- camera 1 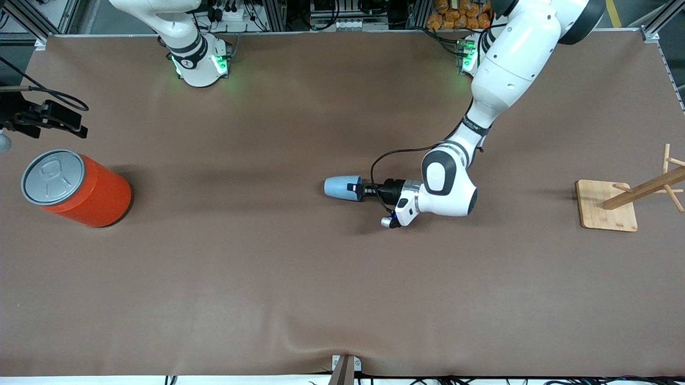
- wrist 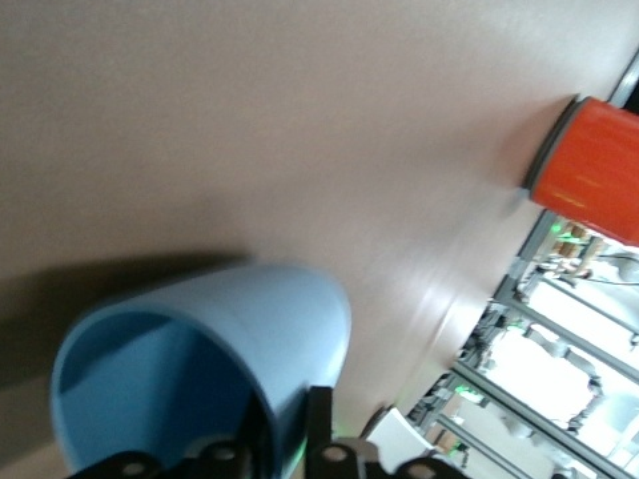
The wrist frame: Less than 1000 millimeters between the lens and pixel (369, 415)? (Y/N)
Y

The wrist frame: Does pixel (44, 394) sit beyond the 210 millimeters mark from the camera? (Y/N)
N

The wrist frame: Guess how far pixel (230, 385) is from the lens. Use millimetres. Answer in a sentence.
I'd estimate 215 millimeters.

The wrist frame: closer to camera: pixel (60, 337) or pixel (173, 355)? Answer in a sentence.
Pixel (60, 337) is nearer the lens.

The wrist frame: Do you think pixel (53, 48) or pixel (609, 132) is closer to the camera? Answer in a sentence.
That's pixel (53, 48).

